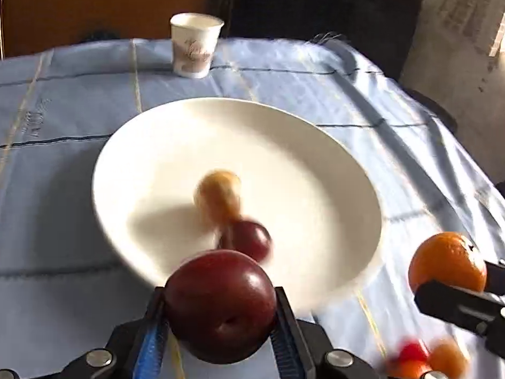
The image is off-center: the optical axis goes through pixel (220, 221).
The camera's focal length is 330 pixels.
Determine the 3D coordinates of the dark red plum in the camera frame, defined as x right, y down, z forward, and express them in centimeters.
[0.1, 2.6, 9.6]

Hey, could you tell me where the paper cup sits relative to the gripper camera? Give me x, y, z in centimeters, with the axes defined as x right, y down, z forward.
[-2.9, -23.9, 41.0]

